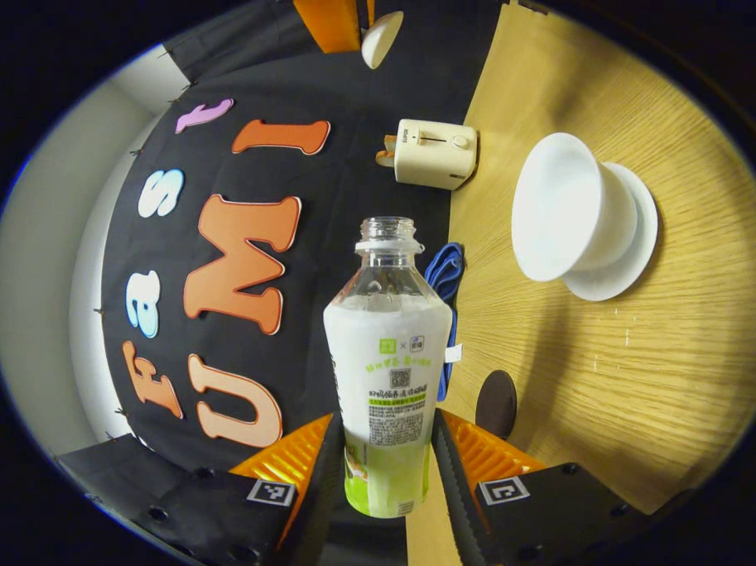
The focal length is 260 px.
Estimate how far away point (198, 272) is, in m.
0.59
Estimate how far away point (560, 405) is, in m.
0.13
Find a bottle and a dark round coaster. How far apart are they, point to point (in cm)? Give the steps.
Bottle: at (387, 315), depth ~ 9.4 cm
Dark round coaster: at (497, 400), depth ~ 22.3 cm
Gap in the image plane ~ 14.7 cm
Depth gap = 22.3 - 9.4 = 12.9 cm
Total distance = sqrt(gap in the image plane**2 + depth gap**2) = sqrt(14.7**2 + 12.9**2) = 19.6 cm
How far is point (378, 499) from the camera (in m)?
0.11
